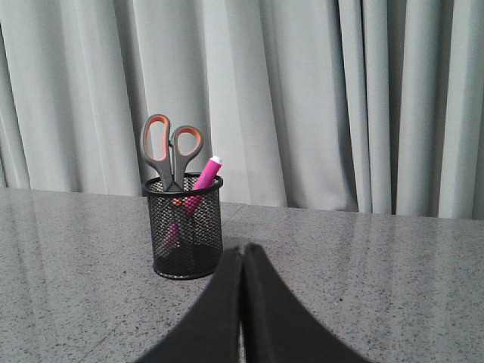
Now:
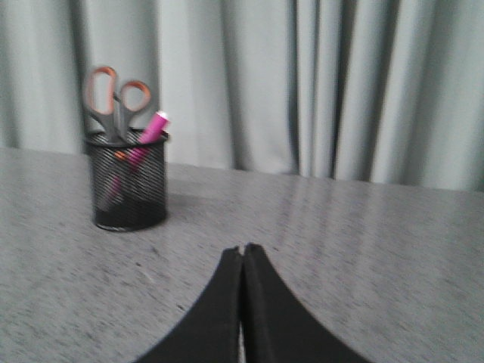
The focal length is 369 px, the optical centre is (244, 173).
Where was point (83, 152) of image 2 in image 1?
[141, 195]
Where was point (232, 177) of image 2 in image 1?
[286, 216]
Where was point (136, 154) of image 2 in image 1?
[191, 200]
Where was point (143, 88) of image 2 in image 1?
[194, 133]
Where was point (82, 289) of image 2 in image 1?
[146, 344]
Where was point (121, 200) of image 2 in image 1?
[179, 246]
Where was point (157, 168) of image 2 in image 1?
[212, 212]
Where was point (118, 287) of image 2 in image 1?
hidden
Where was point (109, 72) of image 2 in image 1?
[162, 121]
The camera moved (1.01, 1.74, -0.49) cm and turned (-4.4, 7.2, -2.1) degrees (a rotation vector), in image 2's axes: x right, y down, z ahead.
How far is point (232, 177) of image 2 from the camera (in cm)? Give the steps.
Match in image 1: (286, 216)
Lens distortion: small
With the camera's turn undone = (286, 216) rotated by (4.4, -7.2, 2.1) degrees = (238, 188)
Shift in y = 188 − 177 = 11 px
Pixels from centre = 188 − 173 = 15 px
Depth = (focal length × move down − pixels from centre × move ahead) ÷ shift = (369 × 1.74 − 15 × (-0.49)) ÷ 11 = (642.06 − (-7.35)) ÷ 11 = 649.41 ÷ 11 = 59.0 cm
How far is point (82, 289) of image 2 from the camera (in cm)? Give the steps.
Match in image 1: (146, 344)
Lens distortion: small
With the camera's turn undone = (146, 344) rotated by (4.4, -7.2, 2.1) degrees = (93, 313)
Shift in y = 313 − 289 = 24 px
Pixels from centre = 313 − 173 = 140 px
Depth = (focal length × move down − pixels from centre × move ahead) ÷ shift = (369 × 1.74 − 140 × (-0.49)) ÷ 24 = (642.06 − (-68.6)) ÷ 24 = 710.66 ÷ 24 = 29.6 cm
